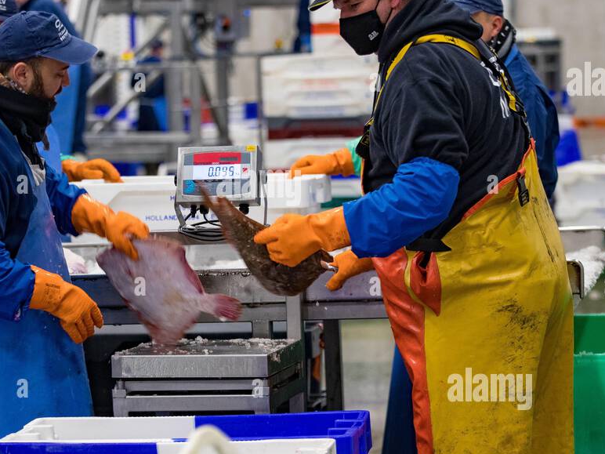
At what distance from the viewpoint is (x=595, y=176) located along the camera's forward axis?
31.0 feet

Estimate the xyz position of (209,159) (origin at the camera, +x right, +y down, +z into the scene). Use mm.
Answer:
(-294, -213, 3772)

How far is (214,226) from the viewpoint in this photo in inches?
152

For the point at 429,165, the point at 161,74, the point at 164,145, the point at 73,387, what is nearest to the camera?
the point at 429,165

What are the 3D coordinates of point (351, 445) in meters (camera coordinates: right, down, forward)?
(0.11, 0.50, 2.72)

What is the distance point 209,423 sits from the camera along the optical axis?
2873 mm

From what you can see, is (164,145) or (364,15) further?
(164,145)

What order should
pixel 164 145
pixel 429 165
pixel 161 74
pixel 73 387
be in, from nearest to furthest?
pixel 429 165, pixel 73 387, pixel 164 145, pixel 161 74

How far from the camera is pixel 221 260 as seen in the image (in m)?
4.60

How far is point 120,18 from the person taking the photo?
1683 centimetres

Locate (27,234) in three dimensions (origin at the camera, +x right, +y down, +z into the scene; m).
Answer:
(-0.80, 0.02, 3.45)

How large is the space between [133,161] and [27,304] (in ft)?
20.3

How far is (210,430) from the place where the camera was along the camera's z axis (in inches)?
70.9

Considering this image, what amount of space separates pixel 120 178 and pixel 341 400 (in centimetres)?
119

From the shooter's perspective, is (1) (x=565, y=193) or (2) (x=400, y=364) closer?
(2) (x=400, y=364)

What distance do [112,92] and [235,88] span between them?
22.2 feet

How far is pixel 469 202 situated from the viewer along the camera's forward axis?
2992 mm

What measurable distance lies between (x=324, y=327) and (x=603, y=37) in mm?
17110

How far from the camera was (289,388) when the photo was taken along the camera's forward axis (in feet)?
11.5

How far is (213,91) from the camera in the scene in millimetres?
20448

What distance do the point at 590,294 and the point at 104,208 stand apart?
6.00 meters

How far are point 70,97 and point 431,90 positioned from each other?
3.79 metres

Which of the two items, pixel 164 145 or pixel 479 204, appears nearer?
pixel 479 204
